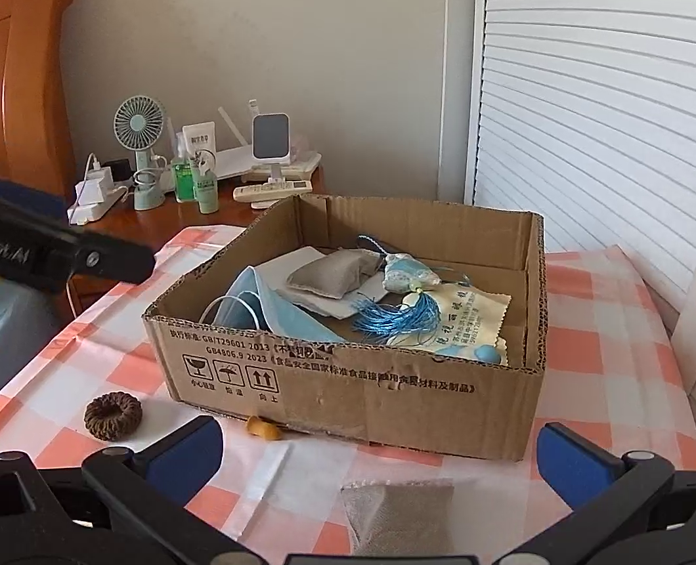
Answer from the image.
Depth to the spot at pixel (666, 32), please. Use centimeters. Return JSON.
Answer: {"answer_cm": 37.8}
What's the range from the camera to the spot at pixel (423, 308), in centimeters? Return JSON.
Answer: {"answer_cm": 36.4}
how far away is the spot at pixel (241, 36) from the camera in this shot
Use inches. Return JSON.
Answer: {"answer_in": 36.4}
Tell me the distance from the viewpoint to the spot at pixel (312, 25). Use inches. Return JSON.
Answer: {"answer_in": 36.6}
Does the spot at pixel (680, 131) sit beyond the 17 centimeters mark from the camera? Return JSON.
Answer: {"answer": true}
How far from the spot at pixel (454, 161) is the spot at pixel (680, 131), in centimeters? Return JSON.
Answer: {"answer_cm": 70.8}
